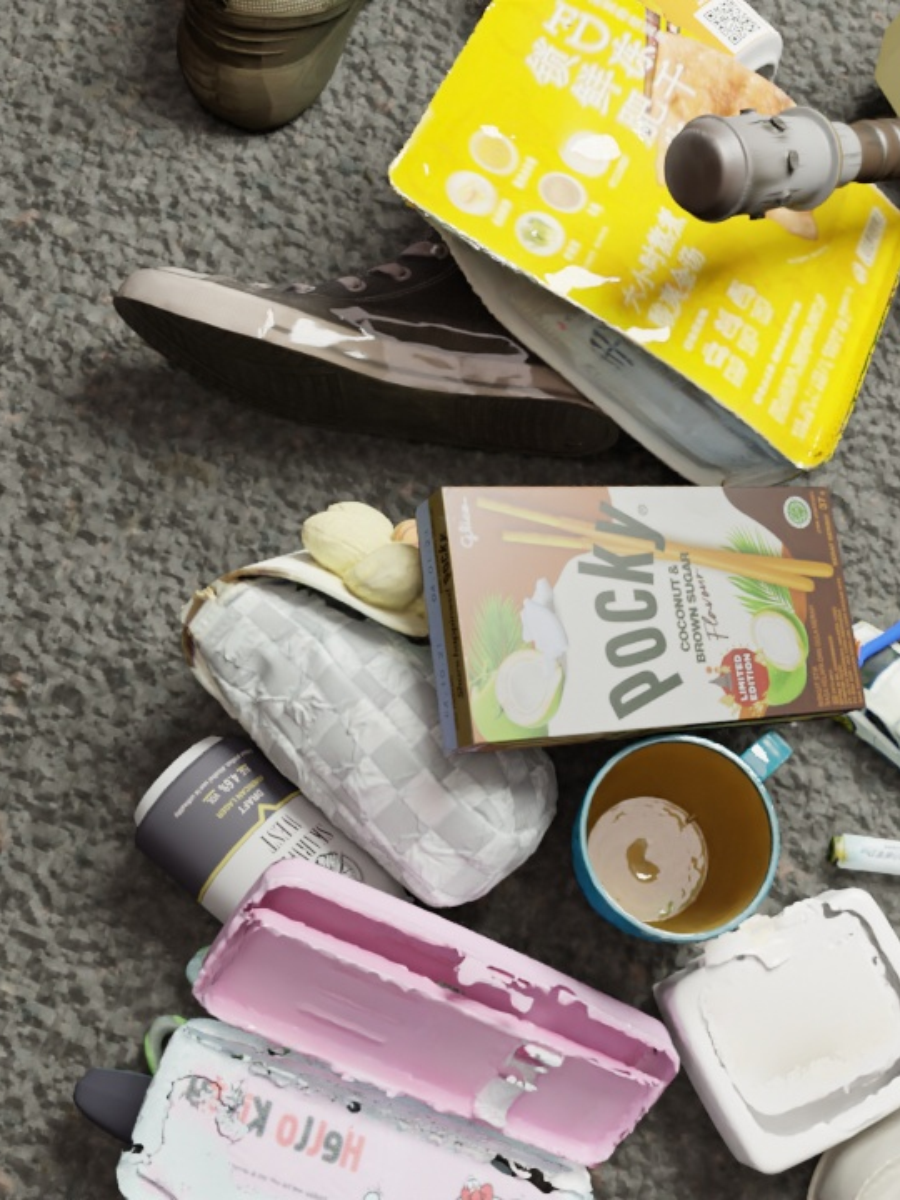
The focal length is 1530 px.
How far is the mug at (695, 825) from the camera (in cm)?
67.1
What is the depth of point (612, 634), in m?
0.627
